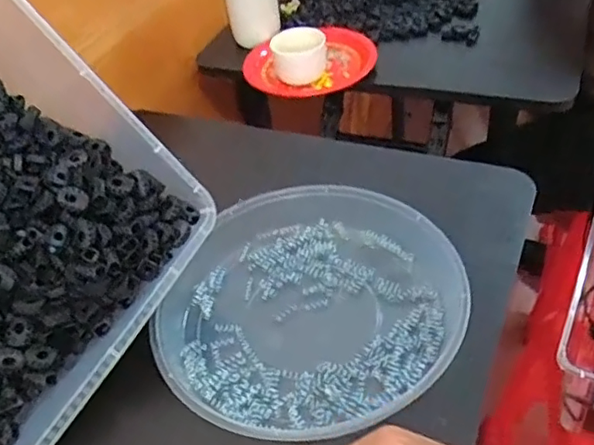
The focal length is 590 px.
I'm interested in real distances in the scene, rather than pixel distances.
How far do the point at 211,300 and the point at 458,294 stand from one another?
0.199m

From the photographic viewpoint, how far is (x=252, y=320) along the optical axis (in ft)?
1.554

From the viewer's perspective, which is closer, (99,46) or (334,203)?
(334,203)

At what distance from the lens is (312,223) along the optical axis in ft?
1.759

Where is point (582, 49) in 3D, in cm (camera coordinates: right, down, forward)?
(42.8, -25.9, 87.7)

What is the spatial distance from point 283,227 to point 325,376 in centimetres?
16.0

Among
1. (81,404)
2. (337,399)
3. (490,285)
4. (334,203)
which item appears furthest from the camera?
(490,285)

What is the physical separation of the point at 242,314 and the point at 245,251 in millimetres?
70

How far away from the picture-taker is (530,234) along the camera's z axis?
1467mm

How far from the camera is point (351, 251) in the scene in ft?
1.683

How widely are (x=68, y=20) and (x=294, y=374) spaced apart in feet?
2.076

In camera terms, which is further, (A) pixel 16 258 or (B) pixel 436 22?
(B) pixel 436 22

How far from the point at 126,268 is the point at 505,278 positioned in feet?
2.186

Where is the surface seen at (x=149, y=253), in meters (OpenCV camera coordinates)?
(-0.110, 0.023, 0.437)

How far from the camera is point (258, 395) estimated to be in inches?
16.57

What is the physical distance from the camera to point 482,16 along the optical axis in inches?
33.31

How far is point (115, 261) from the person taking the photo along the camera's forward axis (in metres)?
0.428

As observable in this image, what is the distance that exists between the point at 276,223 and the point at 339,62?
327 mm

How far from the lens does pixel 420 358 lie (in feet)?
1.393

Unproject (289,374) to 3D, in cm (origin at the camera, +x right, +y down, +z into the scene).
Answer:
(-0.6, 11.2, 43.2)

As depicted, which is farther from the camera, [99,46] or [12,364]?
[99,46]

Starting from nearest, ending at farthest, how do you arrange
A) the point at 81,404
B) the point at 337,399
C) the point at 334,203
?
the point at 81,404, the point at 337,399, the point at 334,203

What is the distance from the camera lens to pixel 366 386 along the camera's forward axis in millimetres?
415
